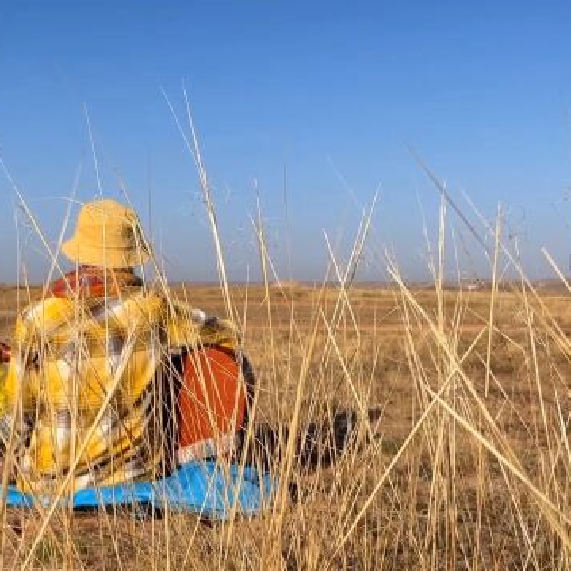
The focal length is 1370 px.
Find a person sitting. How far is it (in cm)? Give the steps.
Position in the image: (110, 375)
Opposite edges: (43, 492), (151, 254)
Apparent size = sqrt((151 - 43)^2 + (492 - 254)^2) = 261 px
Physical size: about 88.7 cm
Distance from the camera = focal length * physical size / apparent size = 1370 * 88.7 / 261 = 465.6 cm
